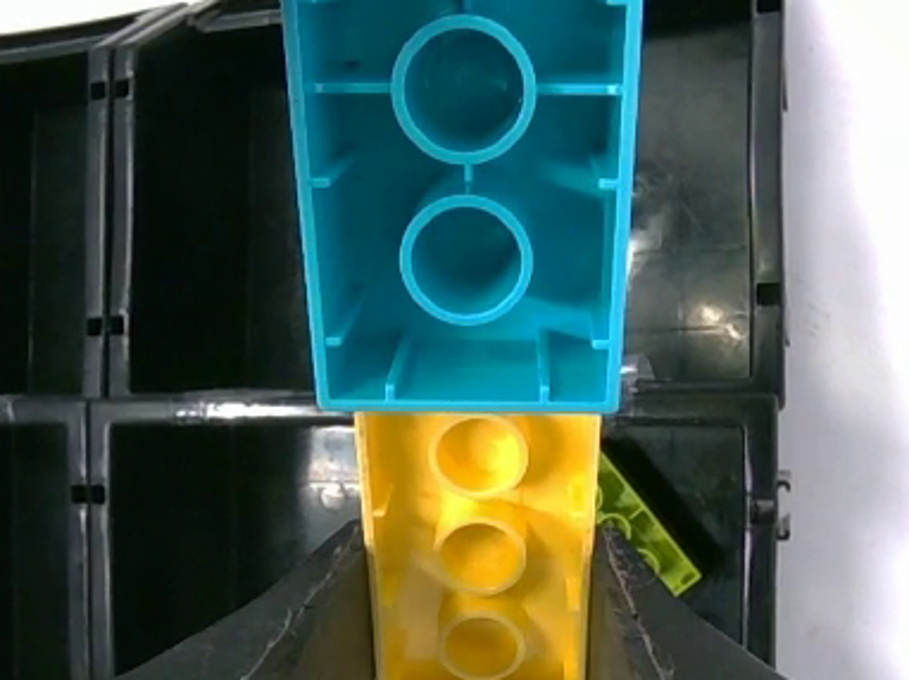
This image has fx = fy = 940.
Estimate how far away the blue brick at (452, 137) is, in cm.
9.9
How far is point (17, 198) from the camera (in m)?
0.44
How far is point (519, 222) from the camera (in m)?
0.11
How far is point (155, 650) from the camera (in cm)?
35.9
